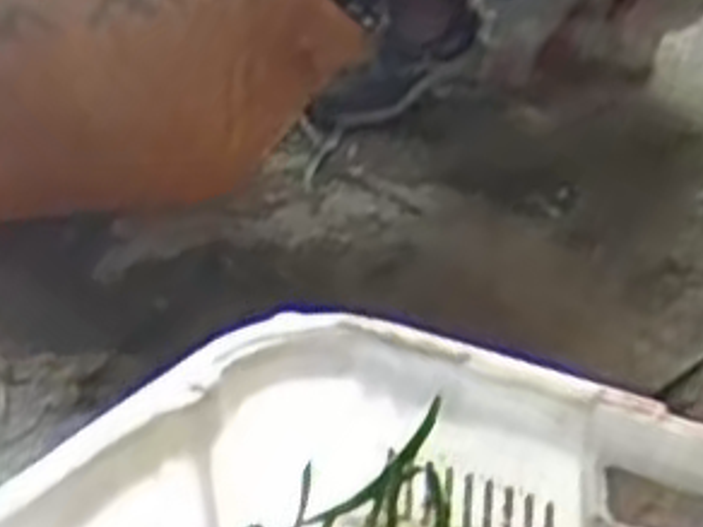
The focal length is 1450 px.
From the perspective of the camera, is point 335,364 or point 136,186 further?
point 136,186

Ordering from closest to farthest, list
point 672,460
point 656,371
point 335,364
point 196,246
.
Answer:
point 672,460 → point 335,364 → point 656,371 → point 196,246

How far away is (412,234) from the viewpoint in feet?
4.82

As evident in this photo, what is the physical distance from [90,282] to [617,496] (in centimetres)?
91.0

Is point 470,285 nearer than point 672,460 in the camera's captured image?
No

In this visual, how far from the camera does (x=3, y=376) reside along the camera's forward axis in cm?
131.2

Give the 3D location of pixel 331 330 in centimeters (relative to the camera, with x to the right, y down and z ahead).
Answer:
(-1.0, 3.3, 70.8)

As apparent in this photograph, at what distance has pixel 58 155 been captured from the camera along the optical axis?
1.53 meters

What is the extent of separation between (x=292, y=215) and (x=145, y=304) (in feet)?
0.63

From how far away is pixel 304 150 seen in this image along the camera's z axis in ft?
5.64

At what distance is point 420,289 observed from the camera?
1.48m

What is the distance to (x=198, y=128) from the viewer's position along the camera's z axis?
152.1 cm

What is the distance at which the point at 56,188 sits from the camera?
154.1 centimetres

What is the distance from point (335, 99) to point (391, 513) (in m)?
0.99

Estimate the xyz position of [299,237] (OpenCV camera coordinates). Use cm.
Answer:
(-5.4, -2.8, 151.8)

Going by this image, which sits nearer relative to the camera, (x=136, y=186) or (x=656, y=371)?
(x=656, y=371)

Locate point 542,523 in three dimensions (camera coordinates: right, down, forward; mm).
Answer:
(90, 123, 699)

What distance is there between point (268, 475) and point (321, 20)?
0.82m

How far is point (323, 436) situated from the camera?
2.388 feet

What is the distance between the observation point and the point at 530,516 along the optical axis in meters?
0.70

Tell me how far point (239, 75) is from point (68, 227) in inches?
9.62

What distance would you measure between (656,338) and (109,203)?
600 mm

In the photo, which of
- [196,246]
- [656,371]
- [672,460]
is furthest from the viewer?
[196,246]
